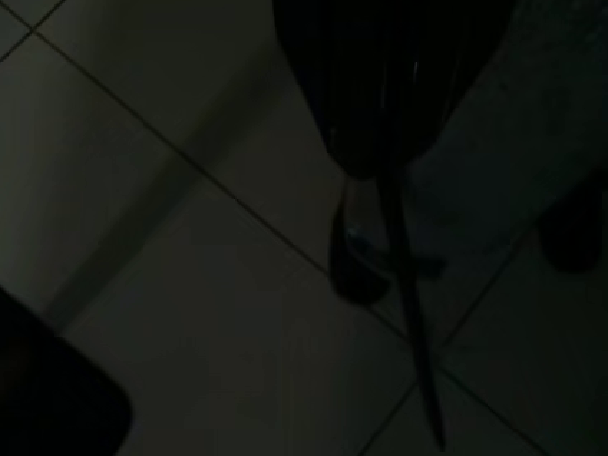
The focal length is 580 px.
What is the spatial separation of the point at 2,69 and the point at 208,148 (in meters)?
0.25

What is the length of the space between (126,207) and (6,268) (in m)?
0.14

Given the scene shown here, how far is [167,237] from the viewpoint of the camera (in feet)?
2.03

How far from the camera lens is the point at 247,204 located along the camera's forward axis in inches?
24.36

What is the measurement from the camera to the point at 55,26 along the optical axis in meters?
0.67

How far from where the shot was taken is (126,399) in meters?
0.60

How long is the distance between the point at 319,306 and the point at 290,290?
34 millimetres

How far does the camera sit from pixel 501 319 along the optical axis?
0.60 m

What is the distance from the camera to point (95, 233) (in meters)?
0.62

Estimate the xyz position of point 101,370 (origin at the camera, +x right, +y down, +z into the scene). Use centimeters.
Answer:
(-20.5, 14.4, 60.1)

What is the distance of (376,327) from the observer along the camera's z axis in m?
0.60

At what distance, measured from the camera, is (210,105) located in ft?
2.10

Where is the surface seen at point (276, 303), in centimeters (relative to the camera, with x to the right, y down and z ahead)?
(-2.9, 7.8, 60.9)

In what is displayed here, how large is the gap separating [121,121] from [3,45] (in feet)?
0.55

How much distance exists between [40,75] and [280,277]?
34.9 centimetres

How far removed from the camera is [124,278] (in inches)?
24.36

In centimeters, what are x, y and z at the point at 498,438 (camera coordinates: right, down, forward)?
(19.8, 21.3, 58.7)

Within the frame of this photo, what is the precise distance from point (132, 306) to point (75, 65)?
28.0cm
